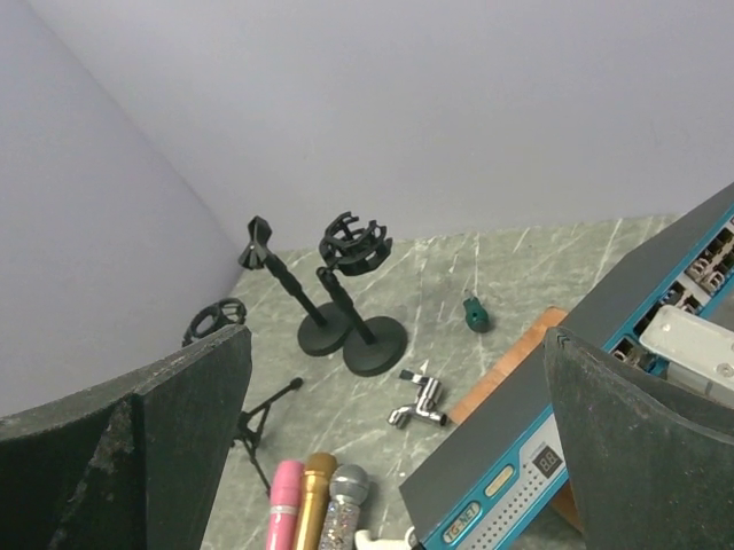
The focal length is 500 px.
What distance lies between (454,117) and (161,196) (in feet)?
2.024

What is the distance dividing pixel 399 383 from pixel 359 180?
0.375 meters

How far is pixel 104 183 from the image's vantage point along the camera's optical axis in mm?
930

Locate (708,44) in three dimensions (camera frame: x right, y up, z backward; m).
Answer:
(0.404, 0.274, -0.548)

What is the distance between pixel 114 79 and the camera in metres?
0.924

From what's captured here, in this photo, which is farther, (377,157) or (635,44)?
(377,157)

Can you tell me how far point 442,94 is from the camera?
28.40 inches

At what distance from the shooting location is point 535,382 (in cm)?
43.9

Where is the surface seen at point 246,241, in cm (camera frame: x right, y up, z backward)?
(-27.3, 7.7, -116.5)

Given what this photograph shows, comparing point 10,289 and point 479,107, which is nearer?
point 479,107

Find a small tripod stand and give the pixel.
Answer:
[250, 425]

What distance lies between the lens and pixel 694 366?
0.310 meters

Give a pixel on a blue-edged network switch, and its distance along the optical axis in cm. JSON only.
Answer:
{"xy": [629, 332], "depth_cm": 35.2}

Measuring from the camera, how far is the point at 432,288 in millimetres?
849

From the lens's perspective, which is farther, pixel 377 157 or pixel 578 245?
pixel 377 157

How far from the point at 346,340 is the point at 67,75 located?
2.151 ft

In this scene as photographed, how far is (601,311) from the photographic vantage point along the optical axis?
450 millimetres

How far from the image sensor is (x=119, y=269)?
94.2cm

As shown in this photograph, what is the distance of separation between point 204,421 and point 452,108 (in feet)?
2.280

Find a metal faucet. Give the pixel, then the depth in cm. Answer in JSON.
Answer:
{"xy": [430, 391], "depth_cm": 68.4}
